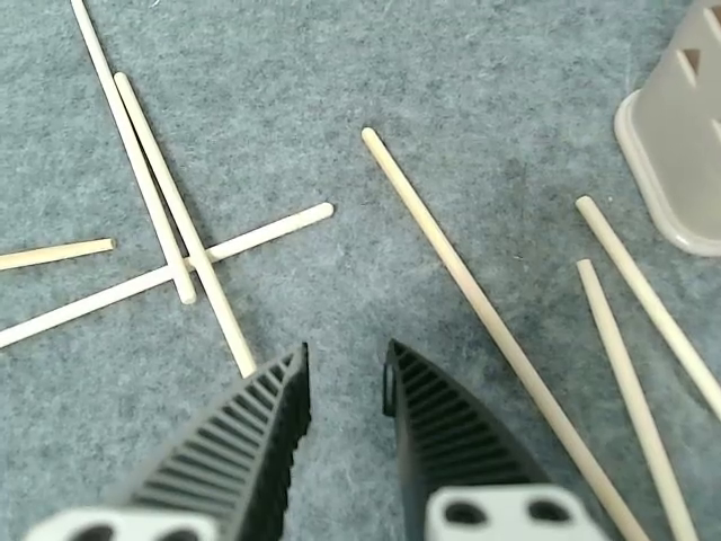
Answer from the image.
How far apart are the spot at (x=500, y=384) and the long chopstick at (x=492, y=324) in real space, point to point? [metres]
0.020 metres.
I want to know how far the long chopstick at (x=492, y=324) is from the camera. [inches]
6.7 inches.
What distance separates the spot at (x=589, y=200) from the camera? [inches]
7.1 inches.
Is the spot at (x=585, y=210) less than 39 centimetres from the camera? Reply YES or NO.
YES.
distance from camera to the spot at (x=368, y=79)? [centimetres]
21.4 centimetres.
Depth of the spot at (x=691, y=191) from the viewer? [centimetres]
16.4 centimetres.
